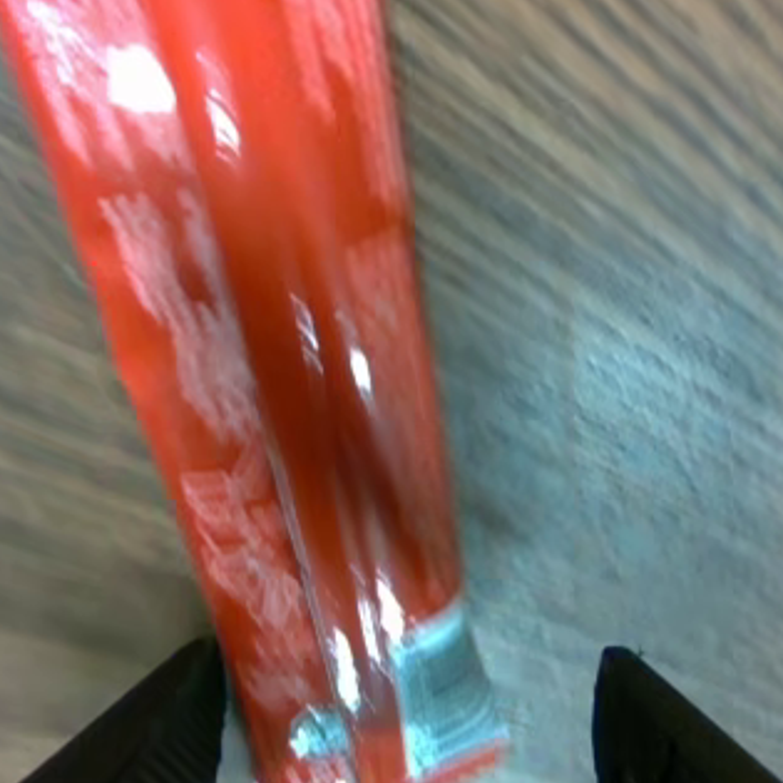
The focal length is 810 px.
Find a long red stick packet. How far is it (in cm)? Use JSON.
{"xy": [197, 53], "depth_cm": 6.7}
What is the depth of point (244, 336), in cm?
7.8
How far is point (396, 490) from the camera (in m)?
0.090
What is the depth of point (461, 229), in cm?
8.3
